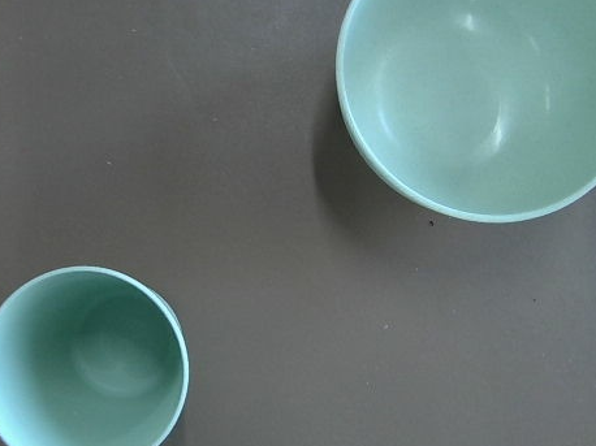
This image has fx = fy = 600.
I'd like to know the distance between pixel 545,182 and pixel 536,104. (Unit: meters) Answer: About 0.048 meters, straight-line.
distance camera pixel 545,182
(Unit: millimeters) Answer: That's 283 millimeters.
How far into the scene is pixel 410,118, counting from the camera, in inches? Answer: That's 12.3 inches.
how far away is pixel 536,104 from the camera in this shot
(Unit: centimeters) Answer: It's 30.8 centimeters away.
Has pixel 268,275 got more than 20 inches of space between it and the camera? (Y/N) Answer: N
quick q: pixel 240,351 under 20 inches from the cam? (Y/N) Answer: Y
